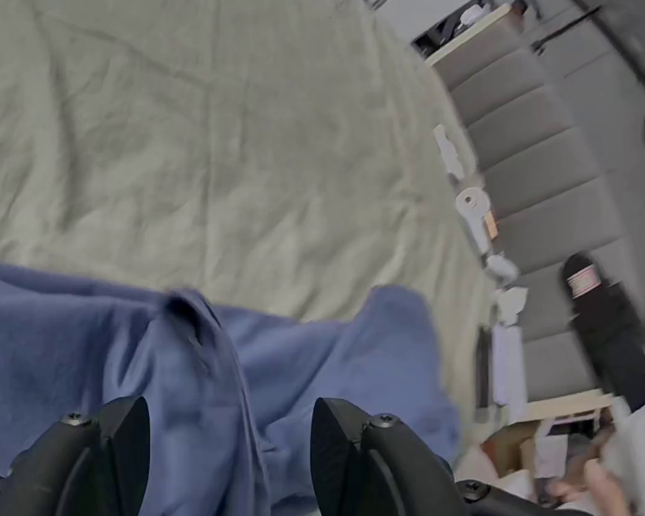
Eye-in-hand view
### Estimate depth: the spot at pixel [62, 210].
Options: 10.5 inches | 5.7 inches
5.7 inches

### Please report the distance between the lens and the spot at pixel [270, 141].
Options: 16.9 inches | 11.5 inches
11.5 inches

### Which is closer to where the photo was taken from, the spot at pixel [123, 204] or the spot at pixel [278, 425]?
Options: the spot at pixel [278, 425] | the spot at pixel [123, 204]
the spot at pixel [123, 204]

